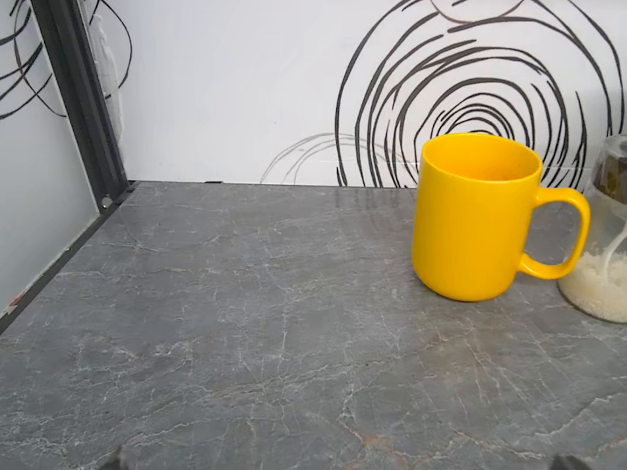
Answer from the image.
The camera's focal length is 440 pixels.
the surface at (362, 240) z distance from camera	40.0 cm
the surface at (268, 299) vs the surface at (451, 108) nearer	The surface at (268, 299)
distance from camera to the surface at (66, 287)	36.7 cm
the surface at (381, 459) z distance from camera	23.8 cm
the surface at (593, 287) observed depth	30.2 cm
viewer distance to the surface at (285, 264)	37.7 cm
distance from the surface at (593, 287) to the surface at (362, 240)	18.4 cm
